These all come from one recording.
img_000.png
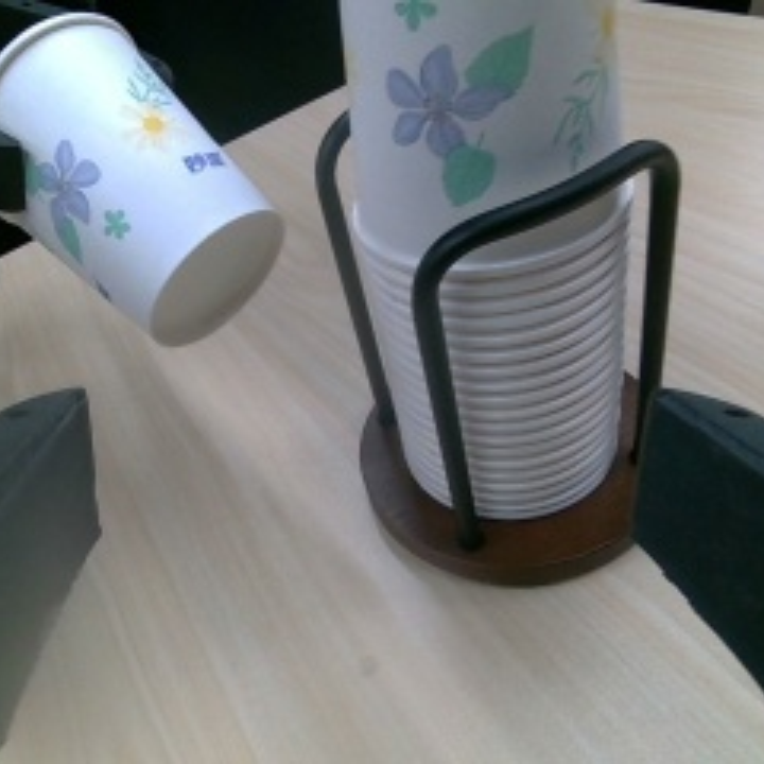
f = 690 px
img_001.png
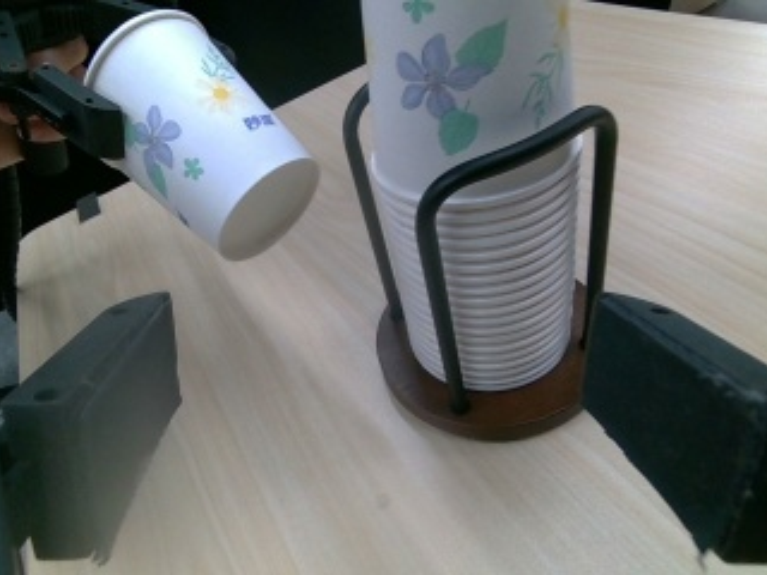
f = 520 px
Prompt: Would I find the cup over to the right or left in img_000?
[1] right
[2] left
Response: 2

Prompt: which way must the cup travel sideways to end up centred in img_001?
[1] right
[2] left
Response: 1

